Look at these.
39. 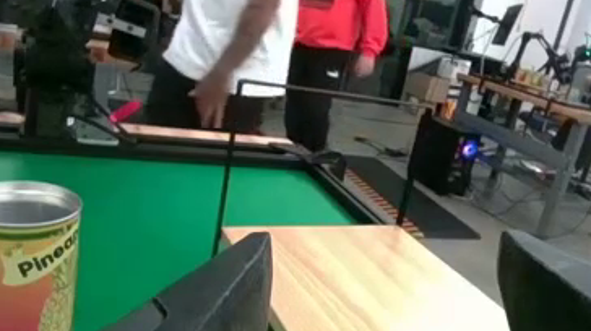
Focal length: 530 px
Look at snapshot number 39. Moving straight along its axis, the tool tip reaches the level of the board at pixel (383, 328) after 8.2 inches.
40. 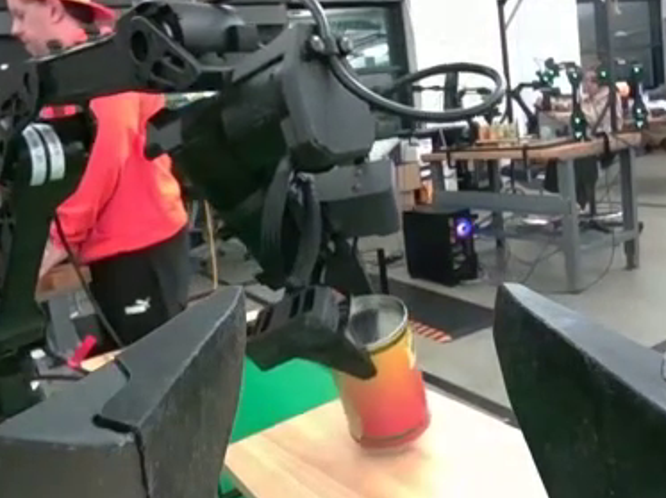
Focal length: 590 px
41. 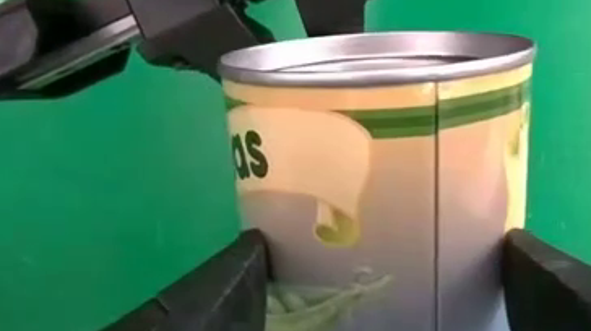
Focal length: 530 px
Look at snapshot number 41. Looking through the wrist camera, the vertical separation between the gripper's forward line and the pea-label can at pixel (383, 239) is 0.5 inches up.
